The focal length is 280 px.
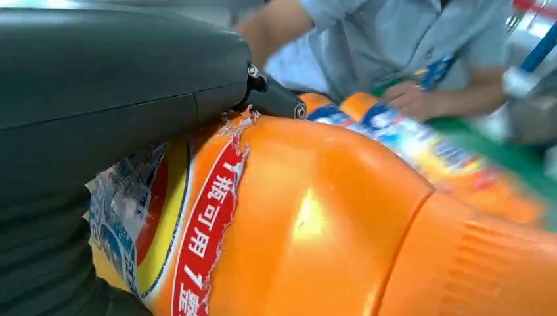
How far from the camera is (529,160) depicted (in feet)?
1.605

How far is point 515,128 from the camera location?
551mm

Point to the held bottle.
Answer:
[315, 223]

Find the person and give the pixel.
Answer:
[408,39]
